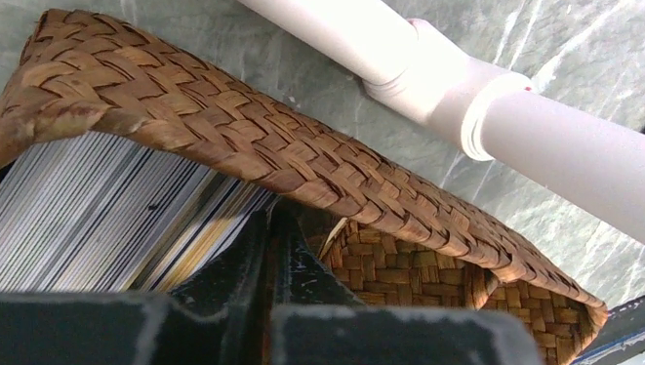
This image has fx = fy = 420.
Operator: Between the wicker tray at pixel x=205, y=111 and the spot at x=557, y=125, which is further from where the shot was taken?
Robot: The spot at x=557, y=125
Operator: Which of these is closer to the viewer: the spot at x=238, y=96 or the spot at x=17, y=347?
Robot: The spot at x=17, y=347
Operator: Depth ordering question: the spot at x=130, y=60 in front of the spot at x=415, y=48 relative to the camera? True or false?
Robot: True
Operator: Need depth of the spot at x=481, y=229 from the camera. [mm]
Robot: Approx. 158 mm
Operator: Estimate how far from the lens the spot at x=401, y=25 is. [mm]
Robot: Approx. 146 mm
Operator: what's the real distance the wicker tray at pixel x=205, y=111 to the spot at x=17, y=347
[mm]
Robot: Approx. 72 mm
